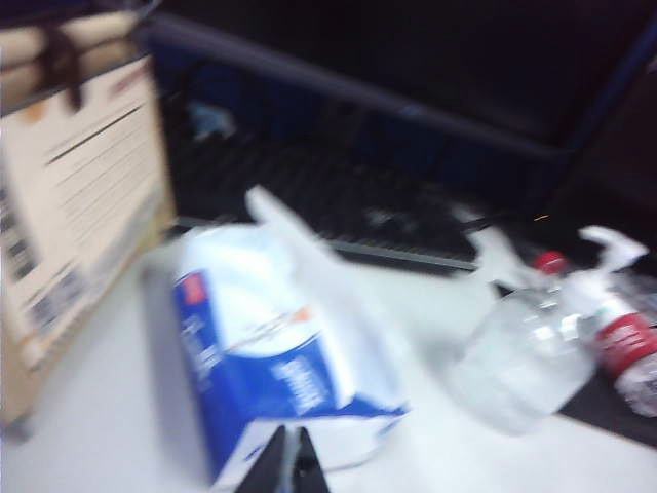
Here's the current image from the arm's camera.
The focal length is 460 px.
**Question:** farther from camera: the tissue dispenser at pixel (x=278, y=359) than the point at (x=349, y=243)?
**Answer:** nope

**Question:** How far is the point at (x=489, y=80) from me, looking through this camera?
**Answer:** 53 cm

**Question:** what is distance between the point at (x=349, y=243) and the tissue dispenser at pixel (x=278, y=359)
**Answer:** 23 cm

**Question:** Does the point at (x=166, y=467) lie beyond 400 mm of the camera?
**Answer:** nope

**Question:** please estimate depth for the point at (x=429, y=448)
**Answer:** 32 cm

